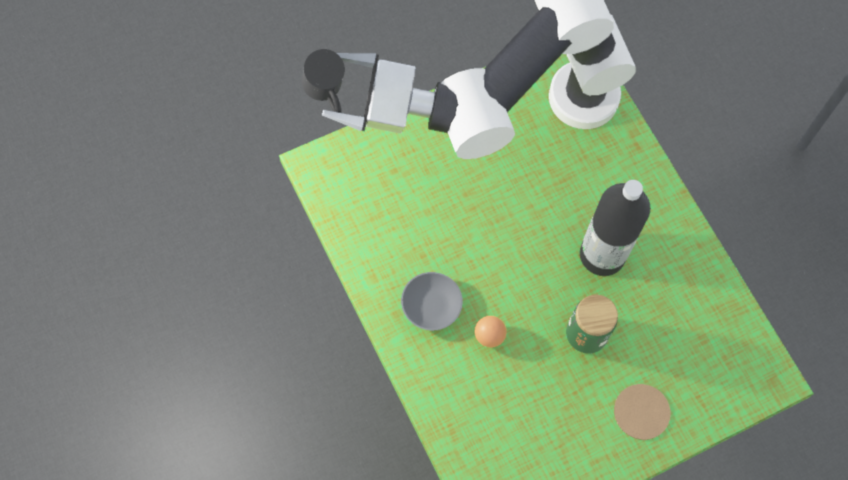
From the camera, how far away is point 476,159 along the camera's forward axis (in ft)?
8.032

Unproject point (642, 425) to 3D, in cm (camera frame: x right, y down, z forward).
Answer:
(39.0, 33.1, 226.5)

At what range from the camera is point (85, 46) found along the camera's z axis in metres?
3.569

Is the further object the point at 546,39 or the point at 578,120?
the point at 578,120

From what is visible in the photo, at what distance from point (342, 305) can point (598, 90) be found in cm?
119.5

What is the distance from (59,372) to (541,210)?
1.463 m

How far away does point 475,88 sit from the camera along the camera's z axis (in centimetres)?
208.3

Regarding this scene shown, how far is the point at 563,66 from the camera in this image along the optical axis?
249.2 cm

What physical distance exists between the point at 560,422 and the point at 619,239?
348 millimetres

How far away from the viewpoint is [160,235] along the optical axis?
3.372 metres

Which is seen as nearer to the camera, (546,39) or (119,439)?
(546,39)

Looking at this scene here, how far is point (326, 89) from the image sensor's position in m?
2.057

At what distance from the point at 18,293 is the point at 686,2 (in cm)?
203.2

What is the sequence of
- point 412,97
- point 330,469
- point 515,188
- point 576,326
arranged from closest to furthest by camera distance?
point 412,97
point 576,326
point 515,188
point 330,469

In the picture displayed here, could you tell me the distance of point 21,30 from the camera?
3581mm

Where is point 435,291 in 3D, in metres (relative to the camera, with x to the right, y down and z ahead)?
(0.021, 0.095, 2.344)

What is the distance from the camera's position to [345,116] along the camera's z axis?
208.2 centimetres
